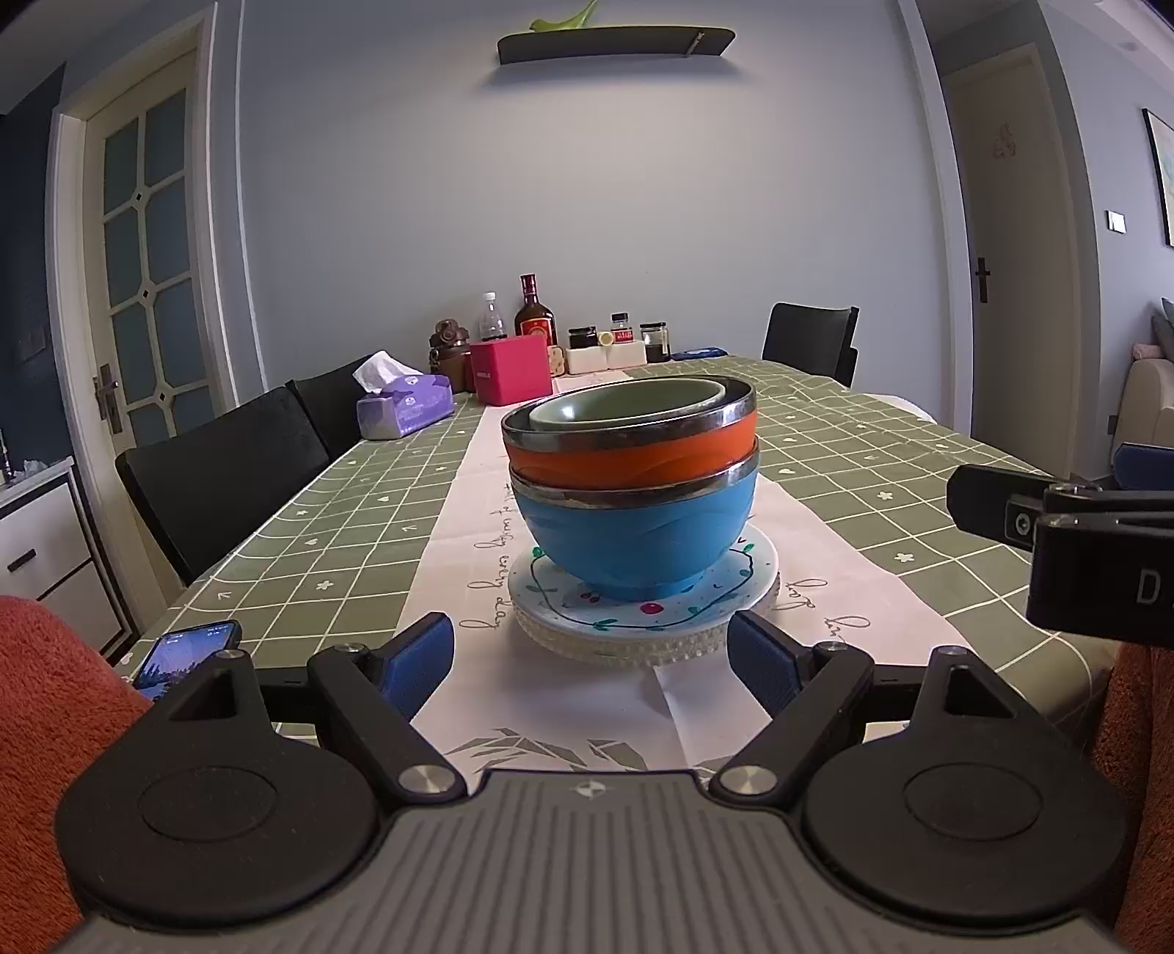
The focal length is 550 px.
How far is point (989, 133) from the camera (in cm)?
177.5
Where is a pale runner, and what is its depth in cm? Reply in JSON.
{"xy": [470, 514], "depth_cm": 47.6}
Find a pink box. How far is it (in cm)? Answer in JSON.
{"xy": [511, 371], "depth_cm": 97.9}
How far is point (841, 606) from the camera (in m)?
0.265
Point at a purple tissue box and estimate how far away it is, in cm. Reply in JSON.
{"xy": [404, 415], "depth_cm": 84.4}
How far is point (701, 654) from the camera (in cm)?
24.8
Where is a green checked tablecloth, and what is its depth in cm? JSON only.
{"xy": [866, 456], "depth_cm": 49.4}
